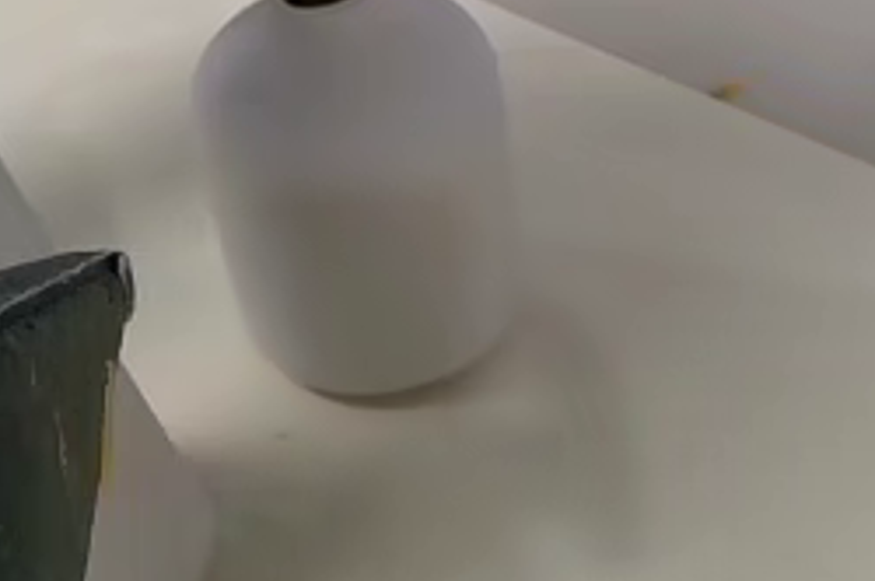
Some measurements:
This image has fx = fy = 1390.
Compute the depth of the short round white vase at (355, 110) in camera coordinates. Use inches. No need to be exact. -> 11 inches.
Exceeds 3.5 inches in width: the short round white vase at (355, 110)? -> No.
